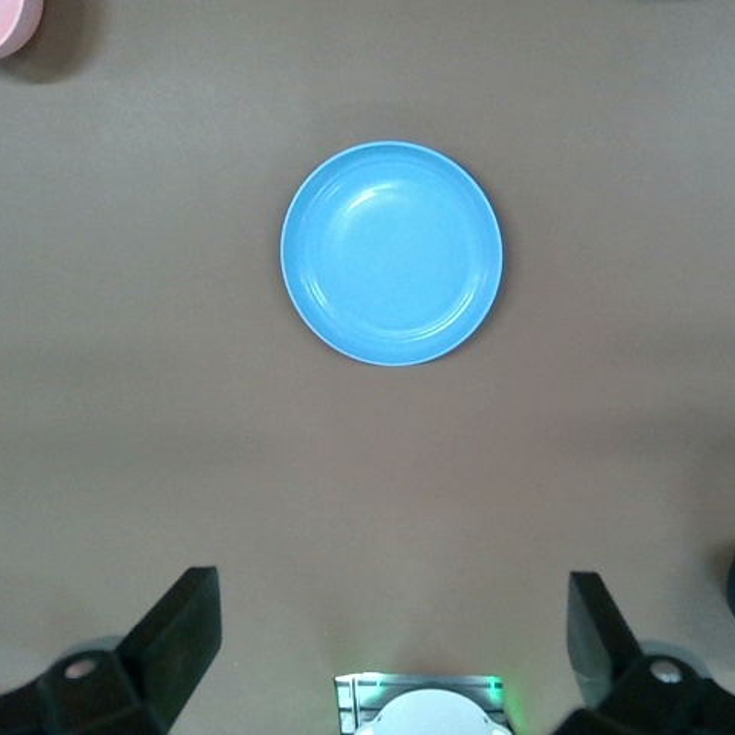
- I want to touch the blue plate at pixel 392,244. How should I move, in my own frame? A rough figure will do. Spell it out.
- one inch left, five inches up and sixteen inches forward
